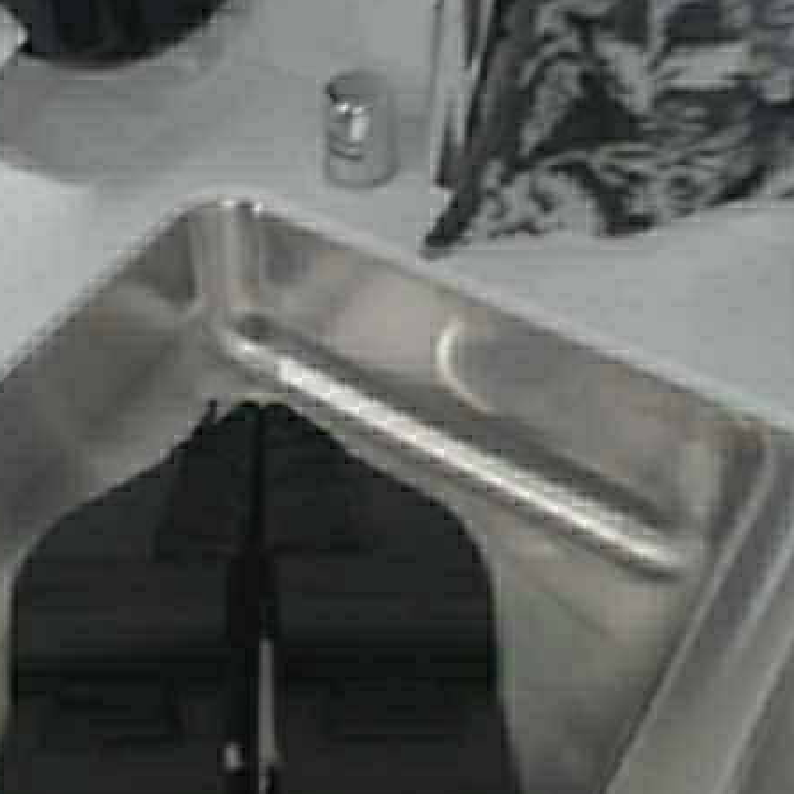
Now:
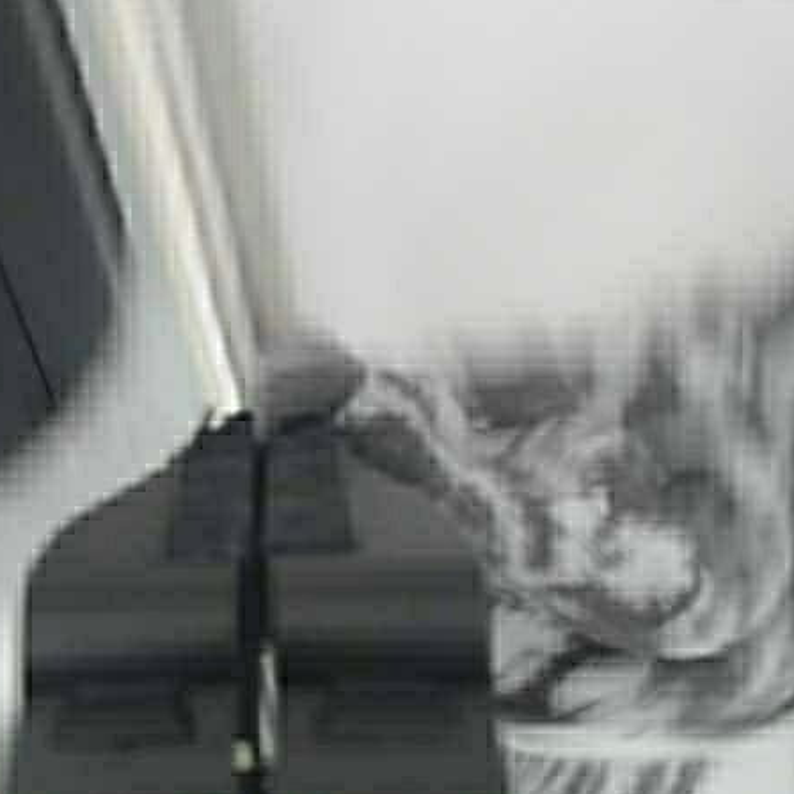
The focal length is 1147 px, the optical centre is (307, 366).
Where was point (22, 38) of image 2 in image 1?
out of view
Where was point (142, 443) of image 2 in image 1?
[276, 36]
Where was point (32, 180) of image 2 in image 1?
out of view
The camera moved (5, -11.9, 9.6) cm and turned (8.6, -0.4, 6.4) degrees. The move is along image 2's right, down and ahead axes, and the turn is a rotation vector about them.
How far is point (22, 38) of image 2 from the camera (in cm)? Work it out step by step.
Match in image 1: out of view, so can't triangulate
Depth by eye ≈ 39.4 cm
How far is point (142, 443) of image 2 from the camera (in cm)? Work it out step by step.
Match in image 1: (276, 36)
Lens distortion: small
With the camera's turn undone = (276, 36) rotated by (-8.6, 0.4, -6.4) degrees = (259, 221)
Shift in y = 221 - 443 = -222 px
Pixels from centre = 221 - 366 = -145 px
Depth = (focal length × move down - pixels from centre × move ahead) / shift = (1147 × (-11.9) - (-145) × 9.6) / (-222) = (-13649.3 - (-1392)) / (-222) = -12257.3 / (-222) = 55.2 cm
